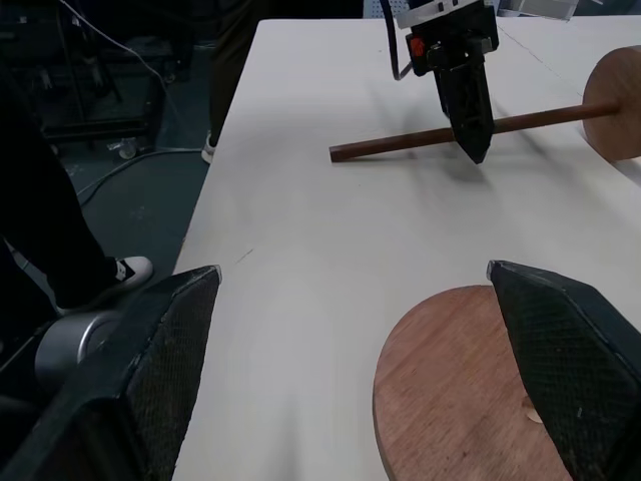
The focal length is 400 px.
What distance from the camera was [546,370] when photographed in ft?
0.256

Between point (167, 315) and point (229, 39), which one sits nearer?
point (167, 315)

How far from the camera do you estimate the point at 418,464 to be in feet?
0.512

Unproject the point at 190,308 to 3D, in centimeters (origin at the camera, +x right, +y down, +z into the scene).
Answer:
(-2.5, 1.4, 8.1)

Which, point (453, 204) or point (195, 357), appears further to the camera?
point (453, 204)

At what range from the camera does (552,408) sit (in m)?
0.077

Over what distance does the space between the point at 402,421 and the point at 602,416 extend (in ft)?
0.383

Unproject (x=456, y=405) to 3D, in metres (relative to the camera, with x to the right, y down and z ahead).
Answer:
(0.062, 0.072, 0.173)

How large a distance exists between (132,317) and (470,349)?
168 millimetres

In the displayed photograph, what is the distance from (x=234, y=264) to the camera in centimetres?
25.3

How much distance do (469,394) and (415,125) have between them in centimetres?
26.9

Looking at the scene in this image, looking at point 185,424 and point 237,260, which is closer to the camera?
point 185,424

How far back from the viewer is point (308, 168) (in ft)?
1.083

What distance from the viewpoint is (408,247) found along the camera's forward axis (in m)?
0.262

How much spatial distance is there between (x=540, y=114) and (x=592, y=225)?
10.4 cm

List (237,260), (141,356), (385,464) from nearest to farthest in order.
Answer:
(141,356) < (385,464) < (237,260)

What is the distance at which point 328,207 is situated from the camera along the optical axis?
293 mm

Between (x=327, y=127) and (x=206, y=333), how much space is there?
312 millimetres

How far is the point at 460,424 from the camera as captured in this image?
0.546ft

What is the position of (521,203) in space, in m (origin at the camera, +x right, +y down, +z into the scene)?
(0.155, -0.027, 0.296)

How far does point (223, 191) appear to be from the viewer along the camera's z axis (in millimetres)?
311

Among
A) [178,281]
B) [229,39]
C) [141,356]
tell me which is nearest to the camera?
[141,356]

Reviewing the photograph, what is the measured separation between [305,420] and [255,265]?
0.338ft
